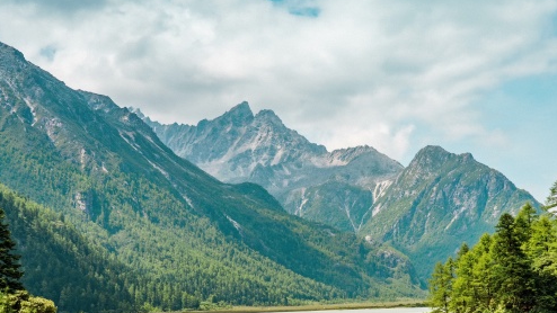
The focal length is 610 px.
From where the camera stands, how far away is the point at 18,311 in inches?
2383

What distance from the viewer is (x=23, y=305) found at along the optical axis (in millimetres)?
62376

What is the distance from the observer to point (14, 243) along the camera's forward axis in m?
63.9

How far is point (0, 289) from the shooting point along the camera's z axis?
60.9m

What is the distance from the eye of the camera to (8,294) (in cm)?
5813
